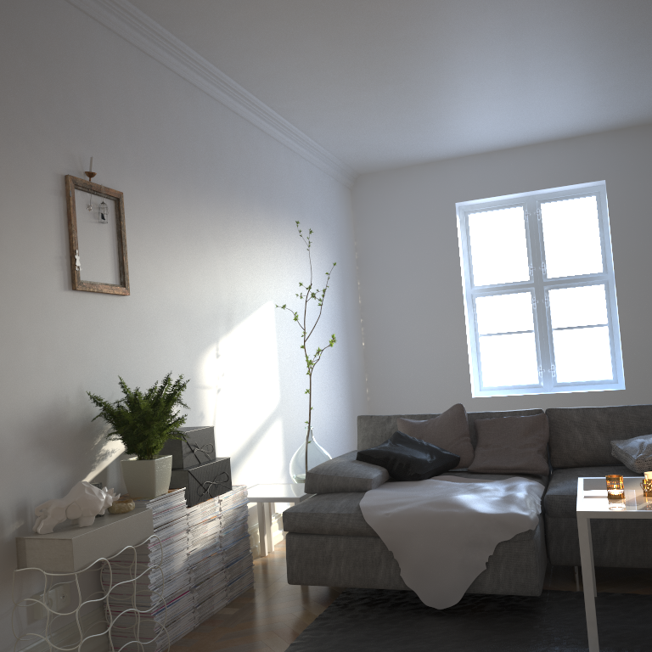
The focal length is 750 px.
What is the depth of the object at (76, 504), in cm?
262.6
